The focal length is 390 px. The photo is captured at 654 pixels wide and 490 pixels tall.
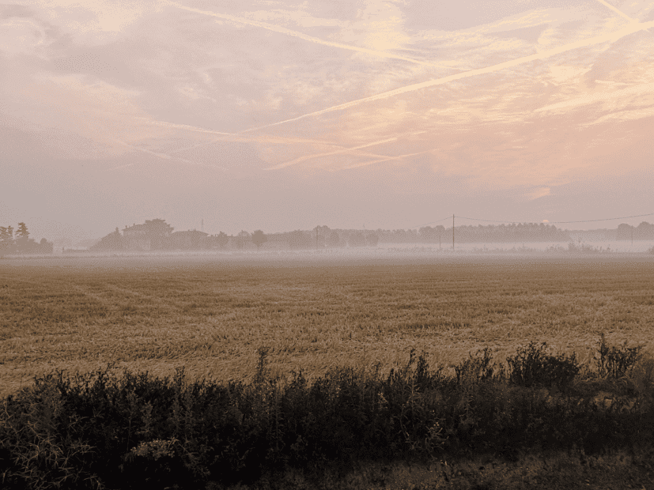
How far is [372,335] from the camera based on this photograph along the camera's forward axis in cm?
1503

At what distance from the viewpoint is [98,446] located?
4993mm

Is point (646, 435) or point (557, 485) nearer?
point (557, 485)

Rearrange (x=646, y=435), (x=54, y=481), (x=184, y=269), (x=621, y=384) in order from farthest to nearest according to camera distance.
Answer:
(x=184, y=269) → (x=621, y=384) → (x=646, y=435) → (x=54, y=481)

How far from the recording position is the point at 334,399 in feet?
19.7

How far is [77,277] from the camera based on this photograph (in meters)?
42.6

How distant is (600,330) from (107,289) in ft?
105

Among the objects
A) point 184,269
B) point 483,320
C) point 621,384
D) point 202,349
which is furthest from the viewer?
point 184,269

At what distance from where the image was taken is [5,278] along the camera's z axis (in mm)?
39312

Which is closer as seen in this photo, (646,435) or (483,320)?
(646,435)

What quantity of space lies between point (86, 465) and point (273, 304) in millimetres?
18174

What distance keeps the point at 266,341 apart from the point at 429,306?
1119cm

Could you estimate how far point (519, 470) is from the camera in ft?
17.4

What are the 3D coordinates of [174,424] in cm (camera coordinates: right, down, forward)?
(-199, 234, 511)

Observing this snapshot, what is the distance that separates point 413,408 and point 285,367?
18.4 feet

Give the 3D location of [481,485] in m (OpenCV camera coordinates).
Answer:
(2.02, 3.14, 5.01)

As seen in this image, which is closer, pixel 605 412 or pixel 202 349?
pixel 605 412

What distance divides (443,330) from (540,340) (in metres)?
3.53

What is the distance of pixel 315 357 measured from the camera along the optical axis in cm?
1179

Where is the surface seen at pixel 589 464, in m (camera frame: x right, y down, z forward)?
(3.79, 3.17, 5.51)

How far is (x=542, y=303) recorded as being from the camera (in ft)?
74.0

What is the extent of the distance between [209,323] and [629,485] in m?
15.6

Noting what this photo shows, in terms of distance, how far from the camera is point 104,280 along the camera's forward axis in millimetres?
38832
